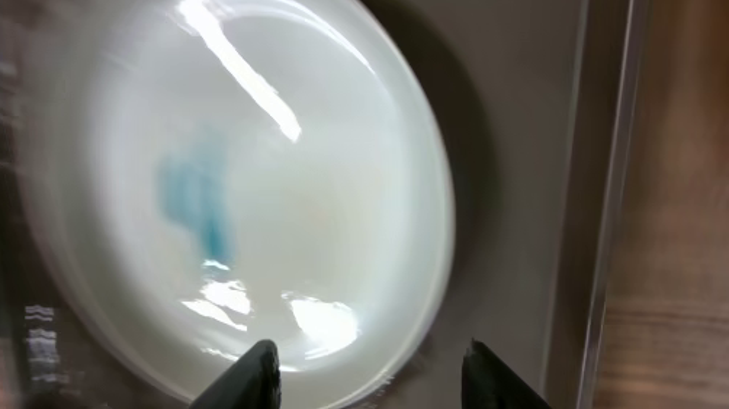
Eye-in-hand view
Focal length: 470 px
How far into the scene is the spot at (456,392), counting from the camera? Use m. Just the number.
0.191
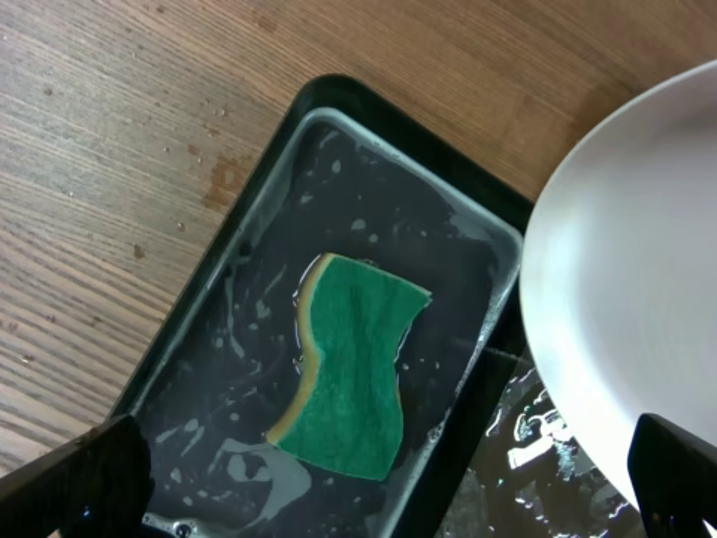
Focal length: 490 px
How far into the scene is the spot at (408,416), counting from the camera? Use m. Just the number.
0.303
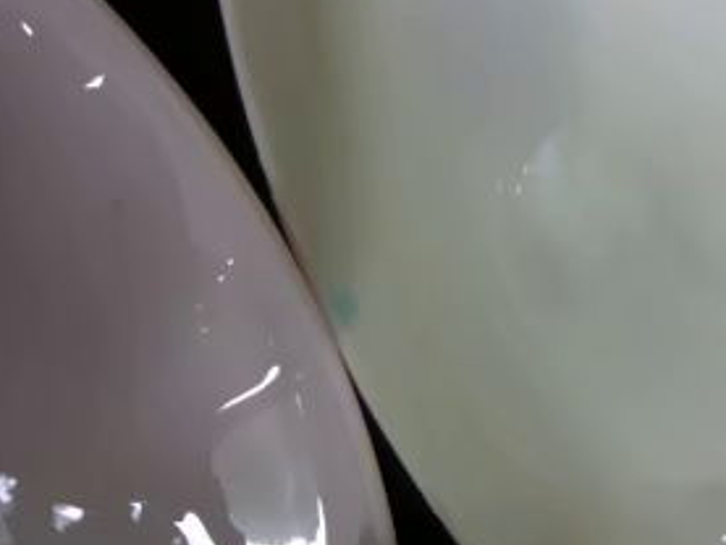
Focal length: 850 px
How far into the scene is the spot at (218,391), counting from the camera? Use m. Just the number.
0.105
